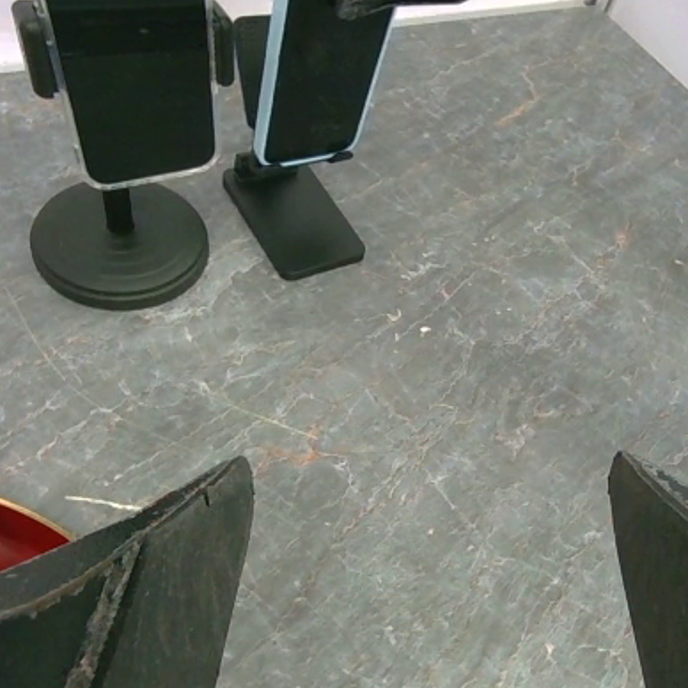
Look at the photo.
1. So how far away from us is the phone at [320, 57] in this picture? Use a full sentence.
Measured from the camera, the phone at [320, 57] is 0.409 m away.
2. Range to the stand at [305, 234]? Use a full sentence.
From the viewpoint of this photo, the stand at [305, 234] is 0.520 m away.
3. How far apart sideways are the gripper tips and the phone at [320, 57], and in what direction? Use a full sentence.
Seen from the wrist camera, the phone at [320, 57] is offset from the fingertips by 0.068 m to the left.
4. Does the round-based holder at [139, 265] sit on the left-hand side of the gripper in this picture? (Y/N)
Y
